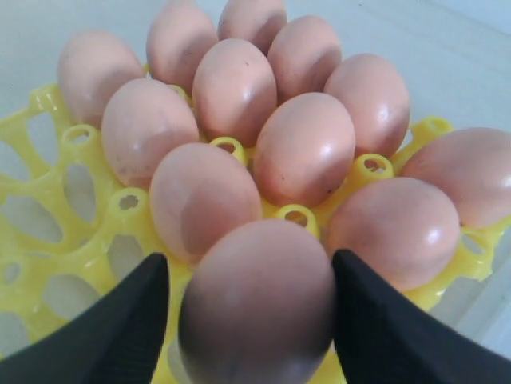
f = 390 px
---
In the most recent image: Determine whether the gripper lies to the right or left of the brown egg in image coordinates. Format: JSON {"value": "left"}
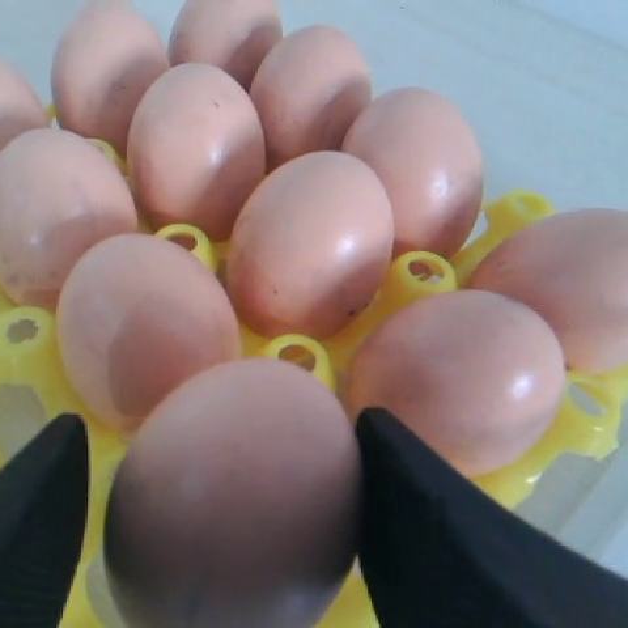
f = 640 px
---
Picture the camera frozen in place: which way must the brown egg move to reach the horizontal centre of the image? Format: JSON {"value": "left"}
